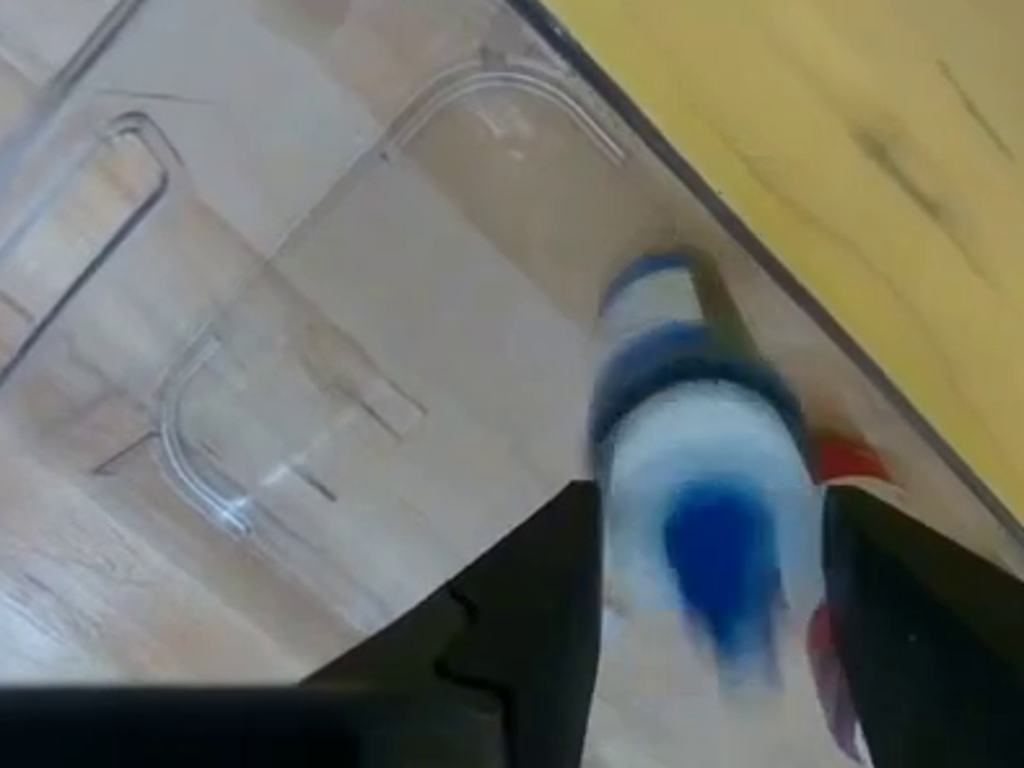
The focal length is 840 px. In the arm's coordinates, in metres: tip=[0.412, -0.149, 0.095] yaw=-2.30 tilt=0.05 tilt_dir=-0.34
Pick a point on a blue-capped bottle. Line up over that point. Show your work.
Blue-capped bottle: pixel (693, 481)
Going straight down, the gripper lands at: (718, 519)
Gap right in the image ≈ -0.004 m
Gap up in the image ≈ 0.009 m
Image right, in the arm's axes = (cos(yaw), sin(yaw)) = (cos(-2.30), sin(-2.30)) = (-0.666, -0.746)
Image up, in the arm's axes = (-sin(yaw), cos(yaw)) = (0.746, -0.666)
Move = gap right × image right + gap up × image up = -0.004 × (-0.666, -0.746) + 0.009 × (0.746, -0.666) = (0.009, -0.003) m
Target = tip + move = (0.412, -0.149) + (0.009, -0.003) = (0.421, -0.152) m
Distance to move = √(0.009² + (-0.003)²) = 0.009 m
Lined up before the move (within 0.02 m)? 0.009 < 0.02, so yes
